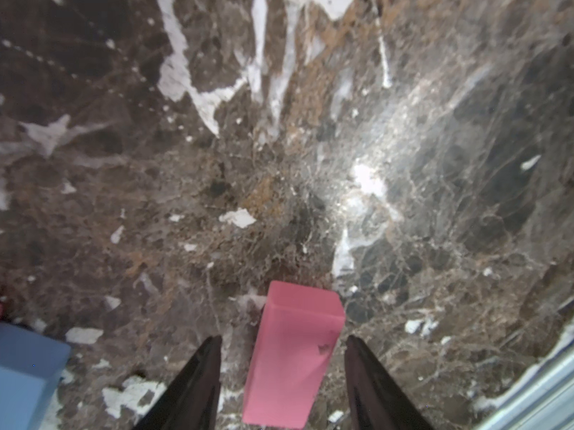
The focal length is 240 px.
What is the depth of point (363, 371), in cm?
7.8
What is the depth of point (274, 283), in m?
0.097
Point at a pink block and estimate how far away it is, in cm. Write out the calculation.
Location: (304, 317)
Opposite edges: (254, 348), (327, 366)
Span in the image = sqrt((327 - 254)^2 + (366 - 348)^2) = 75 px
Physical span: about 3.0 cm
Depth = focal length * physical span / span in the image = 240 * 3.0 / 75 = 9.6 cm
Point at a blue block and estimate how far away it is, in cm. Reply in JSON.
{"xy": [10, 366], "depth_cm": 8.9}
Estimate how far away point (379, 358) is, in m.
0.118
